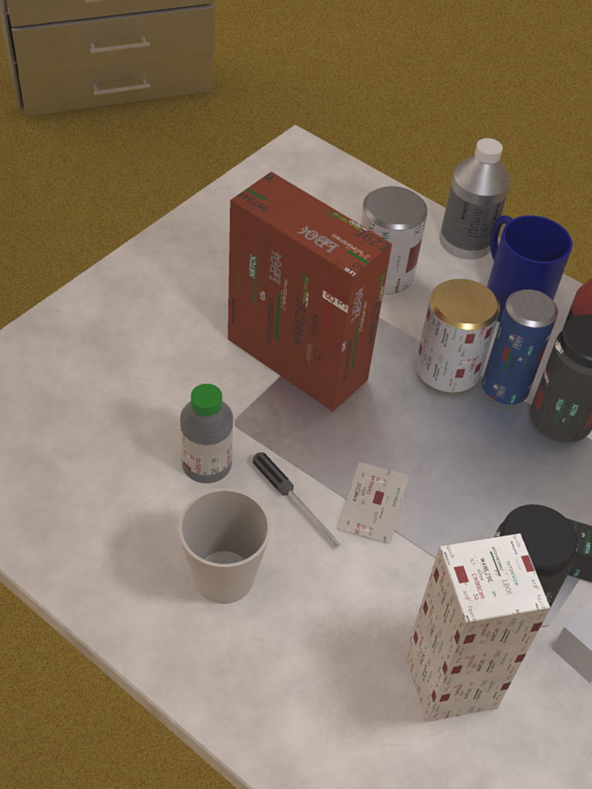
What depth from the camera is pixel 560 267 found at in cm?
117.2

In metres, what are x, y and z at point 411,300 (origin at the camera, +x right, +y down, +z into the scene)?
(0.137, -0.113, 1.256)

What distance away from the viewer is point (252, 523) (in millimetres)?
974

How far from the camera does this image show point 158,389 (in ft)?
3.76

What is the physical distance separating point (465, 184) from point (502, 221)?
0.06m

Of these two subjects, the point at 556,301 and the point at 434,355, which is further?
the point at 556,301

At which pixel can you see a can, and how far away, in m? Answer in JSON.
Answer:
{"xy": [398, 227], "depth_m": 1.175}

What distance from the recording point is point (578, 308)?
3.625 ft

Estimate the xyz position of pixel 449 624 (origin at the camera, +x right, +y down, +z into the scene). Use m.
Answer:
(0.119, 0.179, 0.822)

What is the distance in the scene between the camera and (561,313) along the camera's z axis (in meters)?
1.26

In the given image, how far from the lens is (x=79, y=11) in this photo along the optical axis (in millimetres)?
2690

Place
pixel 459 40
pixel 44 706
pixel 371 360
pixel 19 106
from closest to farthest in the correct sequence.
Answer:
pixel 371 360
pixel 44 706
pixel 19 106
pixel 459 40

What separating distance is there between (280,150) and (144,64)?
5.352ft

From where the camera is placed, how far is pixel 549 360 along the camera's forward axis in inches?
42.41

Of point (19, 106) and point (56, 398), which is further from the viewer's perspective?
point (19, 106)

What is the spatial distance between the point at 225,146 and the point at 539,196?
0.86 metres

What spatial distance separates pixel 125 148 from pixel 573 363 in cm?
205.7

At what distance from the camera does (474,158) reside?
4.027ft
